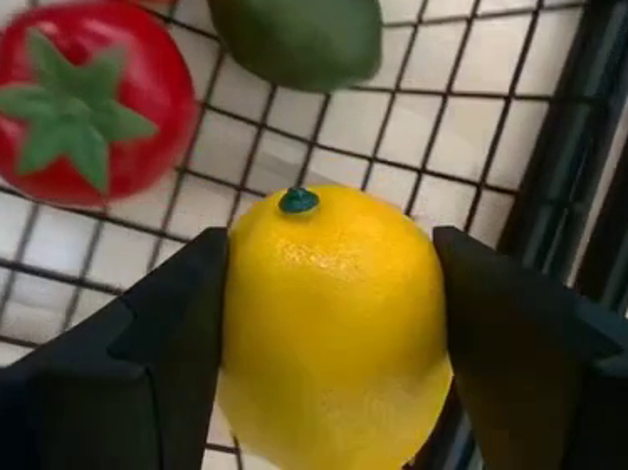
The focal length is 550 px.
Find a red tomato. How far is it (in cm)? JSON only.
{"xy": [86, 27], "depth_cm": 16.4}
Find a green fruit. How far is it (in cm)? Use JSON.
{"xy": [296, 7], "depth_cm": 18.8}
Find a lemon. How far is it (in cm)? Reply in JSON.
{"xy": [336, 368], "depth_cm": 8.9}
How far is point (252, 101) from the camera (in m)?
0.238
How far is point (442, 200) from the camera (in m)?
0.266
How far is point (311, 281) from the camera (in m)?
0.091
